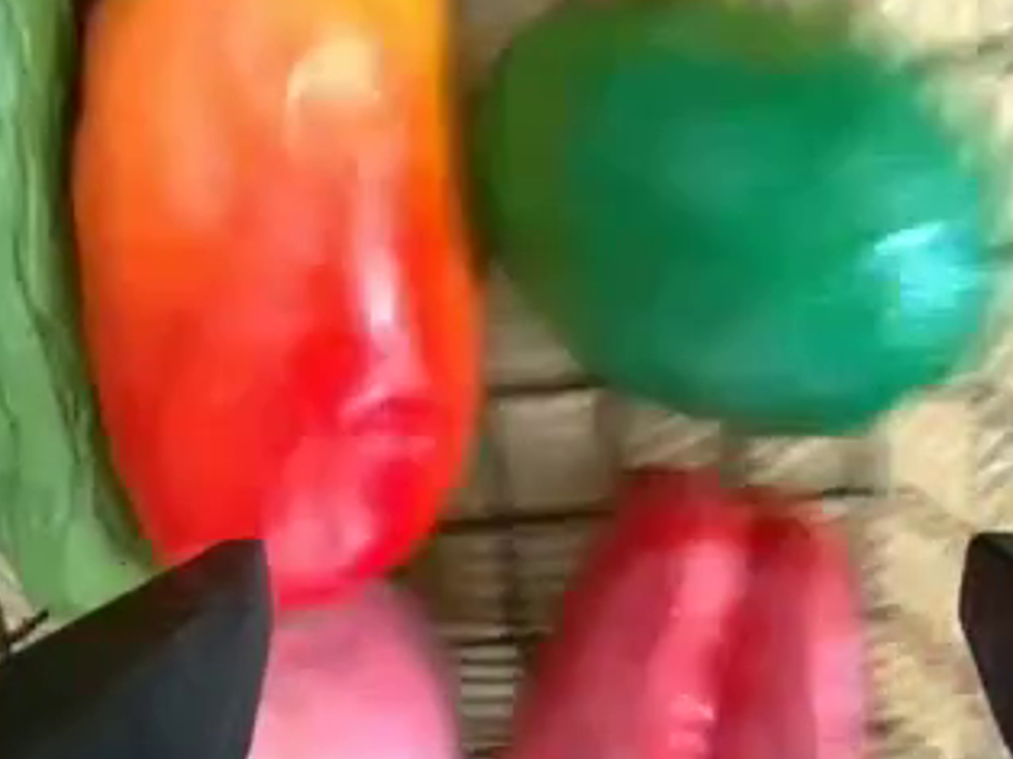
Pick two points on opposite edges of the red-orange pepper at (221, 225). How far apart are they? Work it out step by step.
Real size ≈ 6.0 cm
Edge pixels: (78, 238), (464, 204)
Size in the image = √((464 - 78)² + (238 - 204)²) = 387 px
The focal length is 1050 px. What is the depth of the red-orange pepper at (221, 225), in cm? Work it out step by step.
Depth = focal length × real size / size in the image = 1050 × 6.0 / 387 = 16.3 cm
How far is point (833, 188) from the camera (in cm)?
14.3
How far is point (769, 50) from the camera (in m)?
0.15
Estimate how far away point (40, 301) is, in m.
0.17
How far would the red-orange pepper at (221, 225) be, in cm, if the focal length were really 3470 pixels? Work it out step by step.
Depth = focal length × real size / size in the image = 3470 × 6.0 / 387 = 53.8 cm
